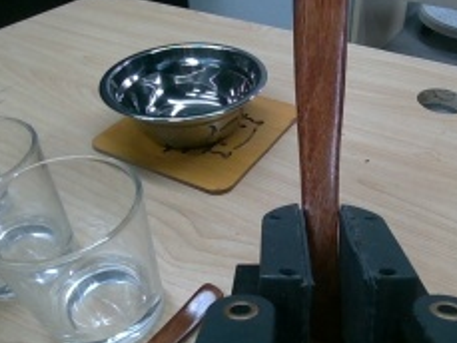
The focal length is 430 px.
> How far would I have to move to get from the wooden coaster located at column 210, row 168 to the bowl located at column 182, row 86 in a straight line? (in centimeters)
9.8 cm
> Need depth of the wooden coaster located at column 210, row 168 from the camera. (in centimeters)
34.0 cm
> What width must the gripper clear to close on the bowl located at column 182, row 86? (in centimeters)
11.9 cm
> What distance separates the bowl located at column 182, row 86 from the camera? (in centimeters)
38.9 cm
